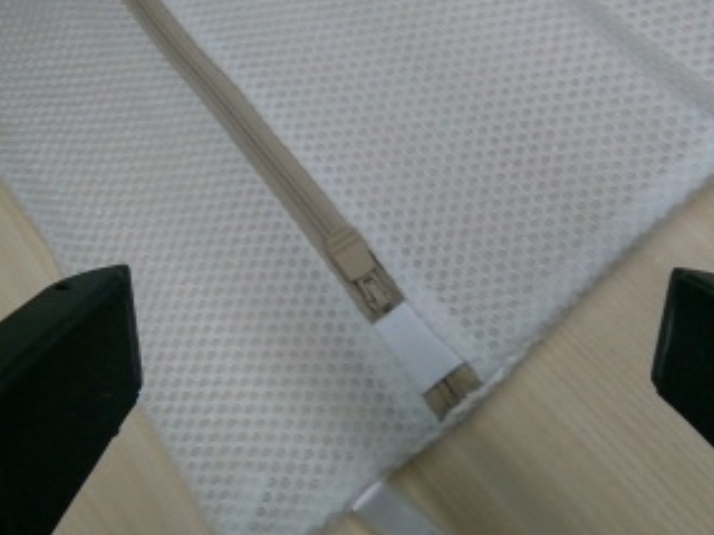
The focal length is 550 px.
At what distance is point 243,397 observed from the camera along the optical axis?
16.8 centimetres

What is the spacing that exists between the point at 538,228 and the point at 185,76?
132 mm

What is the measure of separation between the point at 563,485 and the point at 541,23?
0.470ft

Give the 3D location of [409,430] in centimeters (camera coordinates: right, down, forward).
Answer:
(1.5, 4.7, 15.9)

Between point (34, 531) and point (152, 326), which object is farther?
point (152, 326)

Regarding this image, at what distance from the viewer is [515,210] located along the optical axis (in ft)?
0.55

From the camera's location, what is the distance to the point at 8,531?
0.06 metres

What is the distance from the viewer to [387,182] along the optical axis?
17.5 cm

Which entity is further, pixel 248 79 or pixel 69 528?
pixel 248 79

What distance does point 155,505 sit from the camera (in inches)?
6.45

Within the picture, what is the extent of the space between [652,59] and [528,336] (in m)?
0.10

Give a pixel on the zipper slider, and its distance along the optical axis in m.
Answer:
(364, 278), 0.170 m

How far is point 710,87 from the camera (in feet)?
0.55

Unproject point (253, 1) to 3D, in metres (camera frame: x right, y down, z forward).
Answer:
(-0.038, -0.097, 0.196)

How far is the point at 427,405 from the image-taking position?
0.526ft

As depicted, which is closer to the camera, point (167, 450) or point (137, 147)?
point (167, 450)

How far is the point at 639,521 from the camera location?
0.487ft

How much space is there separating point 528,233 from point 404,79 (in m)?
0.07
